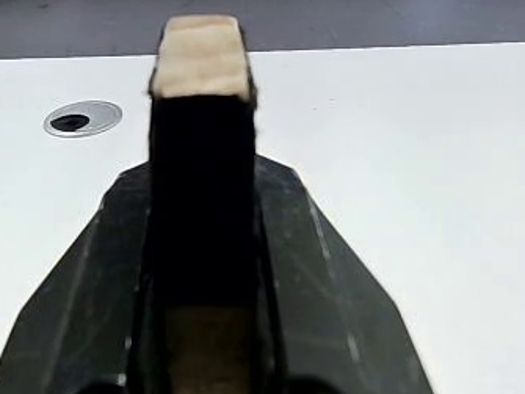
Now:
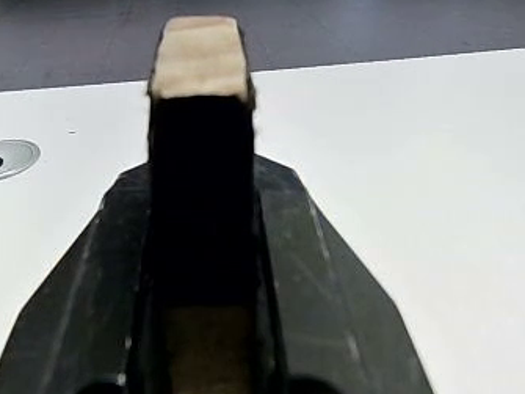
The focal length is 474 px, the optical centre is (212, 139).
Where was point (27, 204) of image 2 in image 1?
[112, 161]
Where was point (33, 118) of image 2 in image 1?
[115, 82]
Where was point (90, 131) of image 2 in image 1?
hidden
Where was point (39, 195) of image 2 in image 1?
[123, 153]
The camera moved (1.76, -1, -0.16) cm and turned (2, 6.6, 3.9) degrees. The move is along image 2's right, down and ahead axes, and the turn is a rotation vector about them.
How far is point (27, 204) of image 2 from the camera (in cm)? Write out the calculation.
Same point in image 1: (112, 161)
Lens distortion: small
Without the rotation = (112, 161) rotated by (-2, -6.6, -3.9) degrees = (55, 187)
Shift in x = 55 - 27 = 28 px
Pixels from centre = 55 - 212 = -157 px
Depth = (focal length * move right - pixels from centre * move ahead) / shift = (474 * 1.76 - (-157) * (-0.16)) / 28 = (834.24 - 25.12) / 28 = 809.12 / 28 = 28.9 cm
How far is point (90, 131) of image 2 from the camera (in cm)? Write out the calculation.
Same point in image 1: hidden, so can't triangulate
Depth by eye: about 37.0 cm
